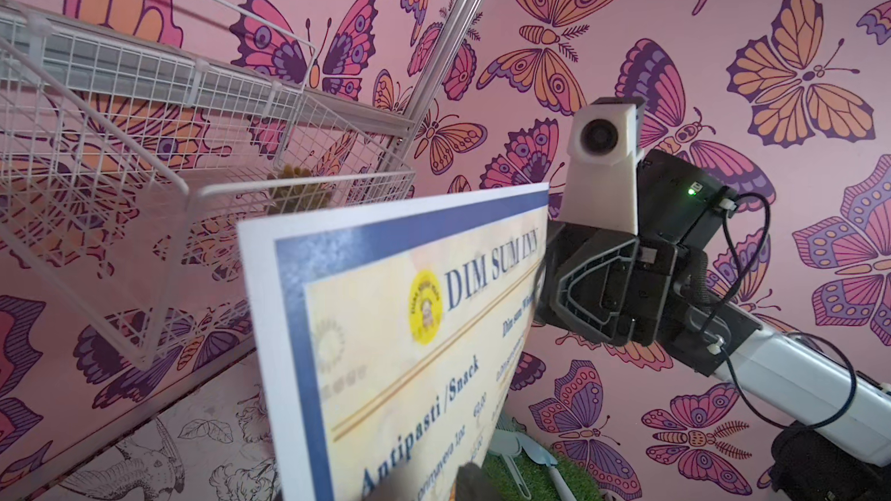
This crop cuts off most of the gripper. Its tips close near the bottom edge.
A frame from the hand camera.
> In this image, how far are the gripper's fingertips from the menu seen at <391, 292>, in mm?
around 49 millimetres
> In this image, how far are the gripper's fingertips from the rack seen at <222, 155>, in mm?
around 395 millimetres
